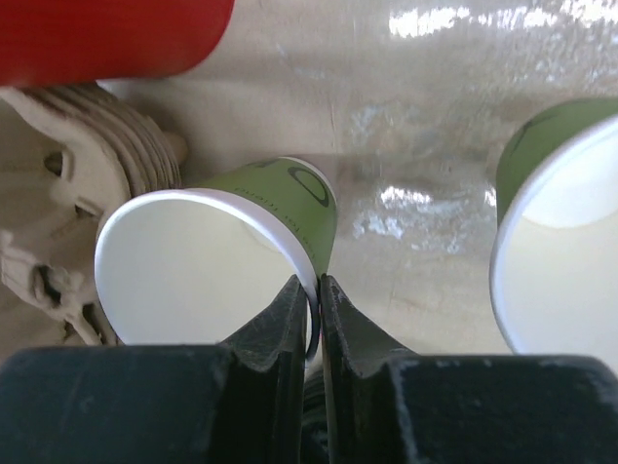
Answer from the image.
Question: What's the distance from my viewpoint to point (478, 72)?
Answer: 17.8 centimeters

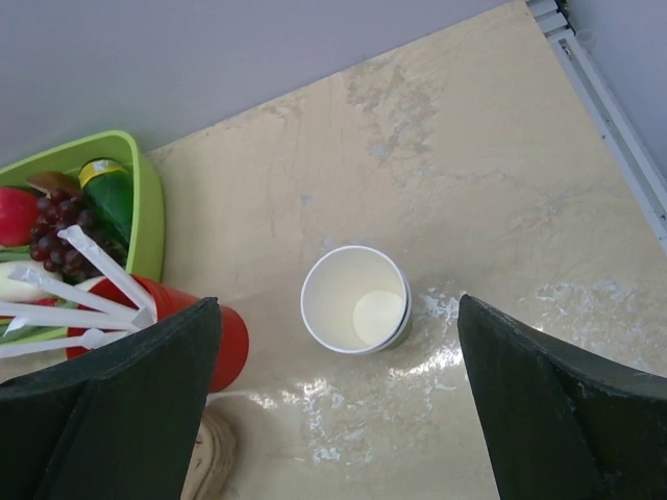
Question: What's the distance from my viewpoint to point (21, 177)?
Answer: 60.8 centimeters

